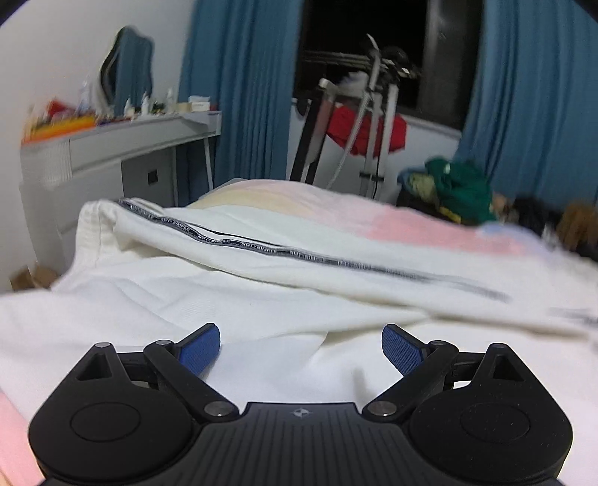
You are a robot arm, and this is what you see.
From where this photo was taken, how far away is the surface at (459, 105), in m?
=> roughly 1.48 meters
How much more distant from the viewpoint is the surface at (356, 56) than the surface at (279, 46), in m?
=> roughly 0.31 meters
The surface at (83, 332) or the surface at (65, 239), which one's closer?
=> the surface at (83, 332)
Depth ordering question: the surface at (456, 193) in front of the surface at (333, 60) relative to the camera? Answer yes or no.
=> yes
